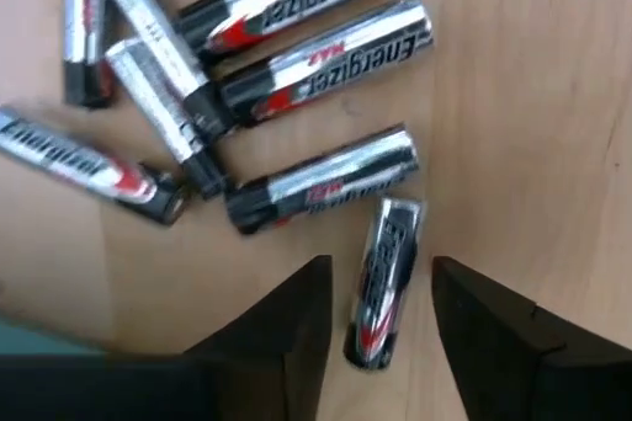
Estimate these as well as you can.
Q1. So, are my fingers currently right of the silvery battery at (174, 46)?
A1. yes

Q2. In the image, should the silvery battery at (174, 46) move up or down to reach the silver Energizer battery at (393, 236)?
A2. down

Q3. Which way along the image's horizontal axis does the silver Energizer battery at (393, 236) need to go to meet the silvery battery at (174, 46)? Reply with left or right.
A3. left

